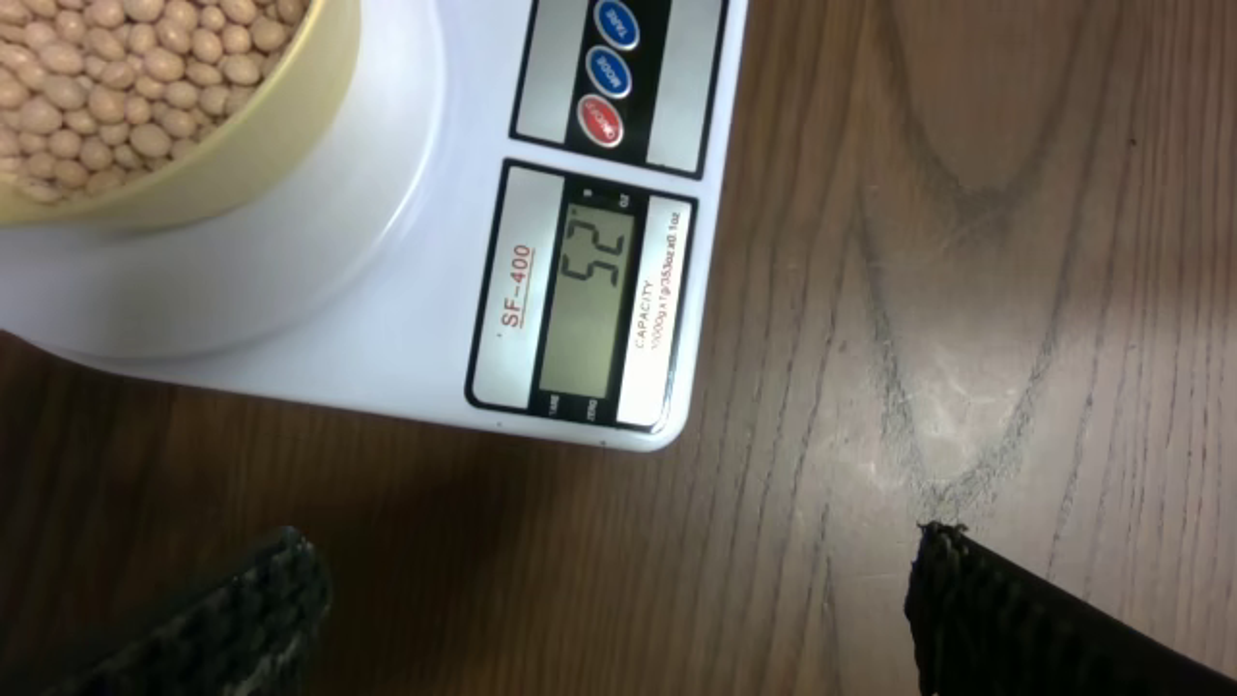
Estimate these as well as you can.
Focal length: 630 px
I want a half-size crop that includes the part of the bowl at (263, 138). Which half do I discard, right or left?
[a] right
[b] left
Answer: a
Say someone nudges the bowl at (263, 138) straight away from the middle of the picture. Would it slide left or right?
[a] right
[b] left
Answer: b
